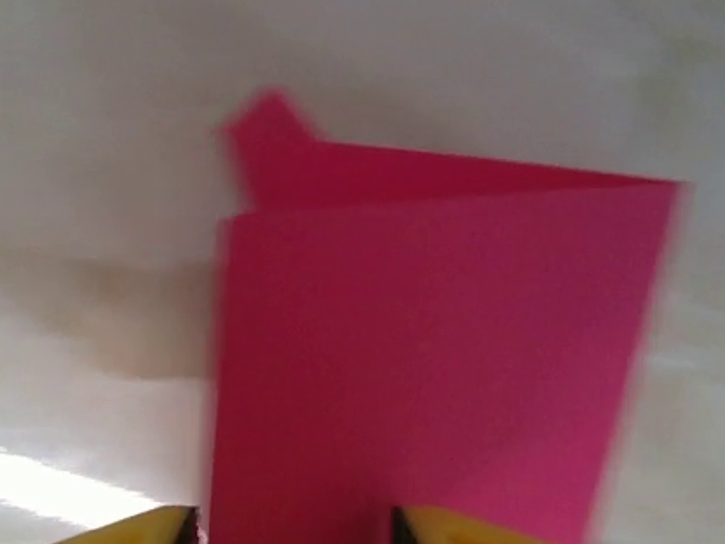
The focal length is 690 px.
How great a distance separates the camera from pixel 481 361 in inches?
4.23

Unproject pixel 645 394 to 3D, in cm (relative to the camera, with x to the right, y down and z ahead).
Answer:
(6.3, 2.8, 15.9)

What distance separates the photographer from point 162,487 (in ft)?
0.44

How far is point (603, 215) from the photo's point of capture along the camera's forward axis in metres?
0.12

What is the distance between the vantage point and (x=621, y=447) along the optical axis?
16.1cm

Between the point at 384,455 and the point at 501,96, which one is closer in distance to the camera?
the point at 384,455

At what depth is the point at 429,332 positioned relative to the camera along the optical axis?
100 millimetres

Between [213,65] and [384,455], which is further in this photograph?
[213,65]

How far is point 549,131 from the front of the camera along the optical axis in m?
0.14

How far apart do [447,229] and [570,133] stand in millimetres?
55

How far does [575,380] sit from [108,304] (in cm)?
8.5

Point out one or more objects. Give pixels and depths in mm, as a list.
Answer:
- pink paper [433, 344]: 101 mm

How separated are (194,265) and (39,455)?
48 mm

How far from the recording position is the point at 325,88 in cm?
12.5

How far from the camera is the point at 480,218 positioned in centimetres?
10.3

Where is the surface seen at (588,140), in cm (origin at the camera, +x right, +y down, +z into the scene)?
(4.5, -2.6, 14.2)

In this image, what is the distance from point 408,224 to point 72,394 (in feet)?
0.24
